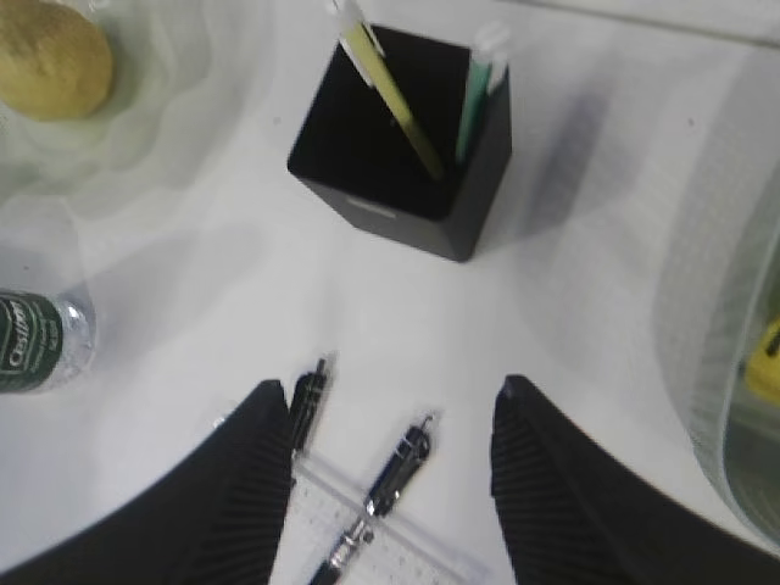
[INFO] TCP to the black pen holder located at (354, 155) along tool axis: 20 cm
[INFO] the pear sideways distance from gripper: 19 cm to the left
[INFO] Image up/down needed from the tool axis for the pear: up
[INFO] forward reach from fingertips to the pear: 28 cm
